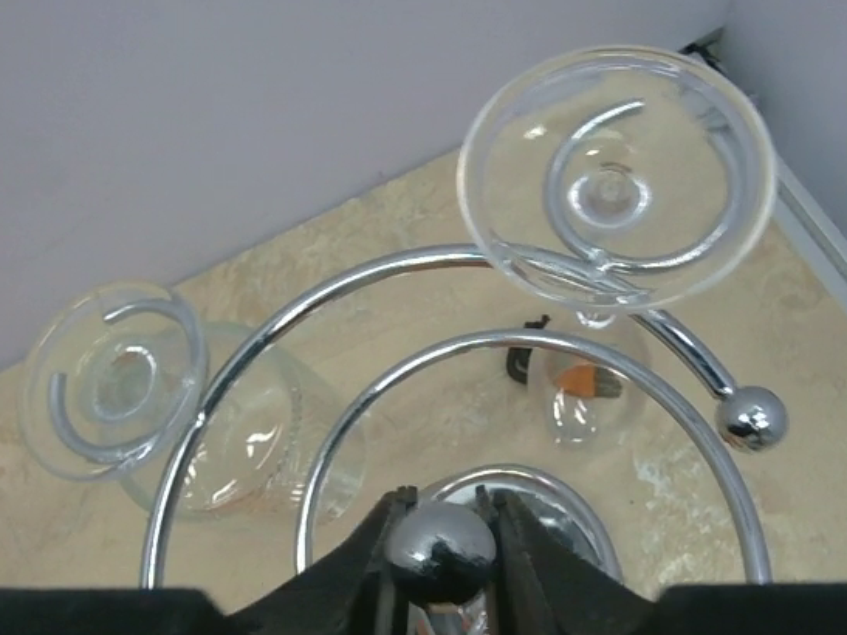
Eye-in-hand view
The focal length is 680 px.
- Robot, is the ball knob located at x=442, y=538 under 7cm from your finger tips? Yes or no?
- yes
